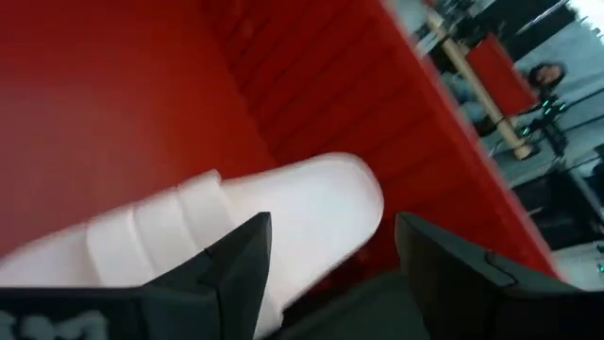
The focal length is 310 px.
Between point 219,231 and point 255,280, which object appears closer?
point 255,280

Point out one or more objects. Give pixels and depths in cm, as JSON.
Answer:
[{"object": "pink slide", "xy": [316, 208], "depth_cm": 22.5}]

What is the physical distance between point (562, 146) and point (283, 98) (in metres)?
2.61

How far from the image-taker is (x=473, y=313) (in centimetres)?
6.4

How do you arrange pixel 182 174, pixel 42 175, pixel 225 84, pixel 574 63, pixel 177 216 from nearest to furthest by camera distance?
pixel 177 216 < pixel 42 175 < pixel 182 174 < pixel 225 84 < pixel 574 63

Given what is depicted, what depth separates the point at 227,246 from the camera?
76 millimetres

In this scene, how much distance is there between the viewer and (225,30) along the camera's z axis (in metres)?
0.40

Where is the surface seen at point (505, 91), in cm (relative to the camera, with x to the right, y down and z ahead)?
(133.5, -52.9, 199.3)

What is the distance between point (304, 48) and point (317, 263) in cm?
22.1

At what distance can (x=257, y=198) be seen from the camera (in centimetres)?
20.8

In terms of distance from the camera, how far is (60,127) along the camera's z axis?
0.785ft

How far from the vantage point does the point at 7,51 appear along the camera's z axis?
0.24m

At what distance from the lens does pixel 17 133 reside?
219mm

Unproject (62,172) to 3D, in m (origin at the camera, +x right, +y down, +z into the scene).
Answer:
(-0.180, 0.001, 0.224)

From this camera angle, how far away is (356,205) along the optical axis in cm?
24.1

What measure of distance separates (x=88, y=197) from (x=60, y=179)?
0.02 metres

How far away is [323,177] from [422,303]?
0.16 metres

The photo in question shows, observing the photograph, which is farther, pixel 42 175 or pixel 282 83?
pixel 282 83
